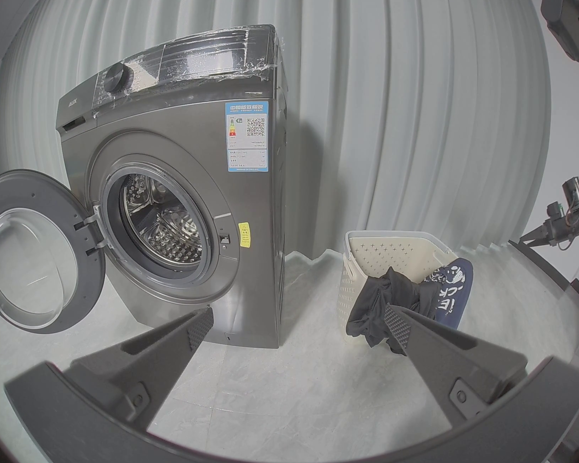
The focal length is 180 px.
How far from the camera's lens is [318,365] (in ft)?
1.78

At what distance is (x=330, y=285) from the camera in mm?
873

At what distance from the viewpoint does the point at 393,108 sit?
667 millimetres

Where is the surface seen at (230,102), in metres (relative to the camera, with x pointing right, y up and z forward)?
(-0.090, 0.191, 0.231)

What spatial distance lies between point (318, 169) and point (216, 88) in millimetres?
607

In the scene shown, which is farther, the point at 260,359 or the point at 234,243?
the point at 260,359

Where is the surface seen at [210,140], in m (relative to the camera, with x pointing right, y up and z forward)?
(-0.127, 0.144, 0.261)

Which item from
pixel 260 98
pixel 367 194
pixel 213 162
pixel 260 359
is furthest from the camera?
pixel 367 194

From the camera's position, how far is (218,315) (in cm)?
48.6

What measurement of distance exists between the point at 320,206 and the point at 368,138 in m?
0.38

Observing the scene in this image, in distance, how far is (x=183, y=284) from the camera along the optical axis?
0.44 m

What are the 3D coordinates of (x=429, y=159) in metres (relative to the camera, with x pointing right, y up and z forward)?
(0.720, 0.360, 0.756)

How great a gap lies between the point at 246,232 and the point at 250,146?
0.509ft

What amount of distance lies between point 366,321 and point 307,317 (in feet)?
1.14

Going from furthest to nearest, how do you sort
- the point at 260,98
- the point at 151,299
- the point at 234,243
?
the point at 151,299 → the point at 234,243 → the point at 260,98

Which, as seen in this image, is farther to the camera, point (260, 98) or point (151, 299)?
point (151, 299)

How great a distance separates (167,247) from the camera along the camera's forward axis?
2.007 ft

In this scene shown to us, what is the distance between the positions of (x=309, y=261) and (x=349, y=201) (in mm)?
400

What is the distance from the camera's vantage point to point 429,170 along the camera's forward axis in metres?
0.78

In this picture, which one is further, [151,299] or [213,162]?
[151,299]

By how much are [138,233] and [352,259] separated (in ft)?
2.10

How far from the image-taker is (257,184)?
0.973ft

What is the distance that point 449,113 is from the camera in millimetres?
610
